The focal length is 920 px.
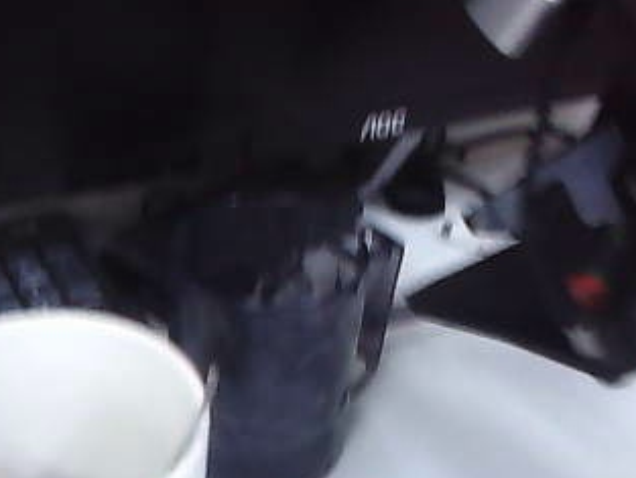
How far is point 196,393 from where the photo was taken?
0.23m

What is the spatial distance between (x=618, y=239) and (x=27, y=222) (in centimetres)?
31.0

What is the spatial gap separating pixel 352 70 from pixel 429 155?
16.2 centimetres

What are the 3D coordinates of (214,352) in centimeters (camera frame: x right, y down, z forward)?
(-3.7, 4.1, 32.8)

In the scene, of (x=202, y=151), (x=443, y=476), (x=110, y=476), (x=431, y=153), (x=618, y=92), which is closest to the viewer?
(x=110, y=476)

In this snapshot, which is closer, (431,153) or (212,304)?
(212,304)

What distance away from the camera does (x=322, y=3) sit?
0.41m

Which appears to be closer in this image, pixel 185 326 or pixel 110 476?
pixel 110 476

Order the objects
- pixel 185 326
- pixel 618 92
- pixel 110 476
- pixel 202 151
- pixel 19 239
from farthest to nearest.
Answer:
pixel 19 239 → pixel 202 151 → pixel 185 326 → pixel 618 92 → pixel 110 476

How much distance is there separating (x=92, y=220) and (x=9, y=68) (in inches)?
5.57

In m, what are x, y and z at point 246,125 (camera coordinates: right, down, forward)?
(-0.032, -0.051, 0.422)

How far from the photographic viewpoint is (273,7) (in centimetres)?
39.7

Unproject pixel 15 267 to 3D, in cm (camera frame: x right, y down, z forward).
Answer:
(-14.9, 1.3, 44.5)

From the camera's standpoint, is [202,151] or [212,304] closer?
[212,304]

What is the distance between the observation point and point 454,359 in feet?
1.49

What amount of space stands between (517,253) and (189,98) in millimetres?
160

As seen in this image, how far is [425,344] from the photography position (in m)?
0.46

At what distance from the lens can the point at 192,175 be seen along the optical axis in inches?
16.67

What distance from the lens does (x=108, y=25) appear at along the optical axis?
36.7 centimetres

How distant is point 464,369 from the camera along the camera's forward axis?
447 millimetres

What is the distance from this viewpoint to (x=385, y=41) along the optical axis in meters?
0.43

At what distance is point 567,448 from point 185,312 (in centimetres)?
18.4

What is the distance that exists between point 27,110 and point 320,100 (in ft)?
0.44
